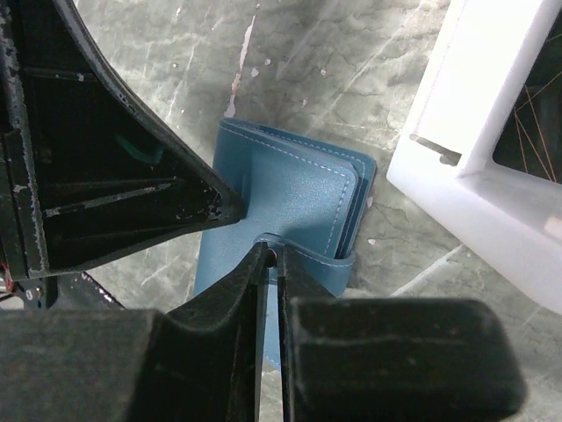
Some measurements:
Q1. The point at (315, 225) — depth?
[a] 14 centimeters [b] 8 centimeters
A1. [a]

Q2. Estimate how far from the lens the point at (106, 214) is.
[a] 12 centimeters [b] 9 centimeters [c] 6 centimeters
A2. [a]

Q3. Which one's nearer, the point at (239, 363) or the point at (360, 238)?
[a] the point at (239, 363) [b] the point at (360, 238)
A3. [a]

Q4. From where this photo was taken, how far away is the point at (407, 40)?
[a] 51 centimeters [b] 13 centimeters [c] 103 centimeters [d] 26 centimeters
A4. [b]

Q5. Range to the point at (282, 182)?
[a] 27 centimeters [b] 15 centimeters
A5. [b]

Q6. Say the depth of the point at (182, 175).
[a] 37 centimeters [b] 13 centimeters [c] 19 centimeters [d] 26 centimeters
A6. [b]

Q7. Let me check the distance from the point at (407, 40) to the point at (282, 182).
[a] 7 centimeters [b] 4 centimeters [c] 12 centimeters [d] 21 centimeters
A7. [a]

